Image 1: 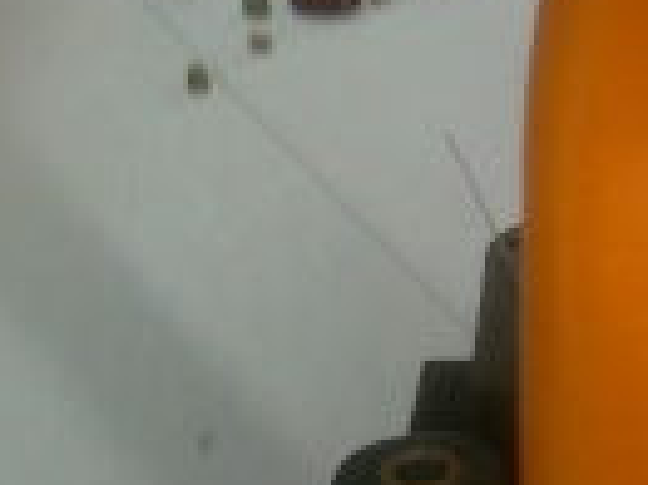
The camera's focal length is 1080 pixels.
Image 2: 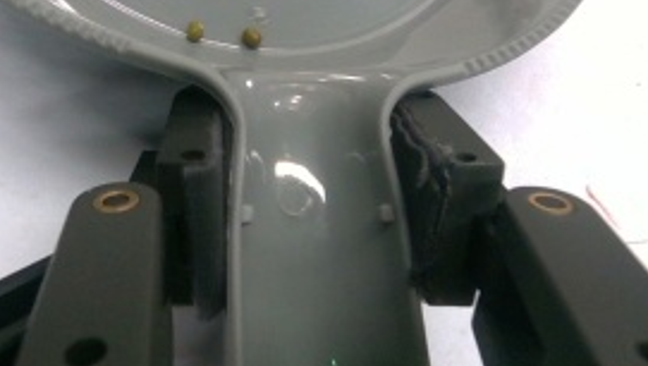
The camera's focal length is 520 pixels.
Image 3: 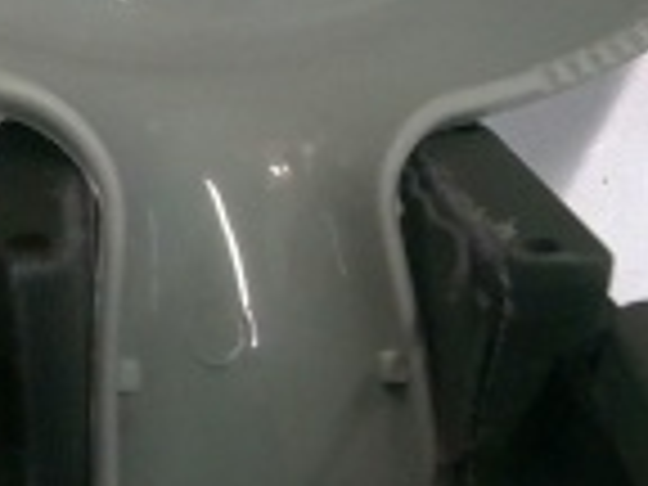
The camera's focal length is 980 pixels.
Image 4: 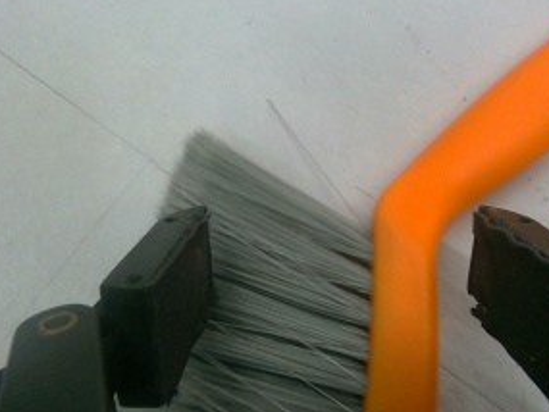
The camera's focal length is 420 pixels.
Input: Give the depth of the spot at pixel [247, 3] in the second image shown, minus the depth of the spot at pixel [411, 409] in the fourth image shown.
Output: 3.6 cm
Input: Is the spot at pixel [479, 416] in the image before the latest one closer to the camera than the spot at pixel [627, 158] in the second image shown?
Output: yep
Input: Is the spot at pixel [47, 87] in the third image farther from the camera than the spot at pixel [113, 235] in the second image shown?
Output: yep
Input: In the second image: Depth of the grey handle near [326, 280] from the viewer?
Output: 8.5 cm
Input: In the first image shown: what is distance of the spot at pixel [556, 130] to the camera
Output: 7.4 cm
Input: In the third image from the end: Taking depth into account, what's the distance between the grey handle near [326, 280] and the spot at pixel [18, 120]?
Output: 7.0 cm
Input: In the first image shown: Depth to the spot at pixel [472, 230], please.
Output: 20.6 cm
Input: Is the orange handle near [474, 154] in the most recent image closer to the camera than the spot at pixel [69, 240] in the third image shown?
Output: nope
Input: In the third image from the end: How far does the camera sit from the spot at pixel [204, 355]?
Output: 9.5 cm
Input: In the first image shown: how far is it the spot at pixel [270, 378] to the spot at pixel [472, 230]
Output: 4.7 cm
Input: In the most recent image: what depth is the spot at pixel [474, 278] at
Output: 9.0 cm
